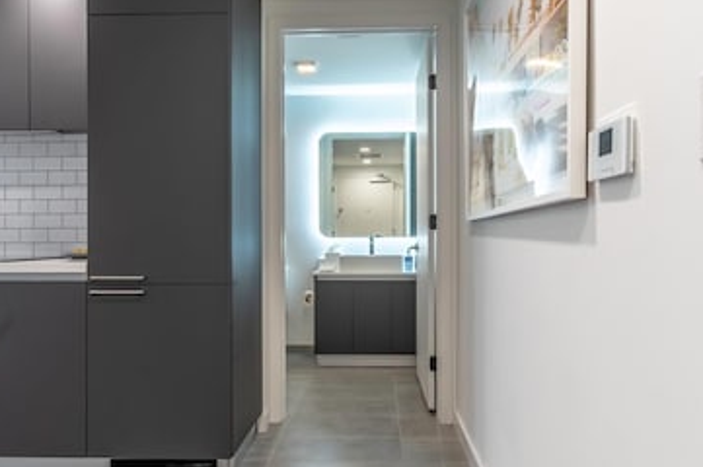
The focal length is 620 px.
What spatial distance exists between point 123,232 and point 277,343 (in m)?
1.20

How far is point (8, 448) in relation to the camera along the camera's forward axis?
2.73 metres

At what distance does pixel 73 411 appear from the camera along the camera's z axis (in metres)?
2.71

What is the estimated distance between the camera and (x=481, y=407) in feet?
8.36

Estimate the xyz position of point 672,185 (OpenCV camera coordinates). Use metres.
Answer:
(0.48, -0.07, 0.93)

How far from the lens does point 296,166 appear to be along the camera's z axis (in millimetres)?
5792

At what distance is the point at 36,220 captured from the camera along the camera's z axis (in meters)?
3.27

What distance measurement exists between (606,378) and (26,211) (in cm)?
306

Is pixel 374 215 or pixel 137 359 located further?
pixel 374 215

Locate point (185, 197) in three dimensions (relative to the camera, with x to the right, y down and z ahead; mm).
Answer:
(-714, -156, 2684)

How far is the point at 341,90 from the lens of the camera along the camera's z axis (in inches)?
220

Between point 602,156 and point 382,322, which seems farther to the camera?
point 382,322

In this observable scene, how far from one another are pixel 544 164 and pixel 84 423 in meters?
2.26

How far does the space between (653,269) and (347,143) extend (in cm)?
486

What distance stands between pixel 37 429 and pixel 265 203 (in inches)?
61.1

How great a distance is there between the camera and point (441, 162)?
351 centimetres

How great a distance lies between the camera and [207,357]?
2.69 metres

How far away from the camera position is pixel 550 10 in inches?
56.9

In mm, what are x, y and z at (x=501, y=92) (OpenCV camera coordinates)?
(501, -471, 2069)

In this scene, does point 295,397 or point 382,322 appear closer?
point 295,397

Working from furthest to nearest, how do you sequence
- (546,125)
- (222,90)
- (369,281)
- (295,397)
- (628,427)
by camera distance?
(369,281), (295,397), (222,90), (546,125), (628,427)

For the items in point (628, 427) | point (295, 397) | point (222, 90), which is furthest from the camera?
point (295, 397)

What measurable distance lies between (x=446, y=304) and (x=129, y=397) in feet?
5.71
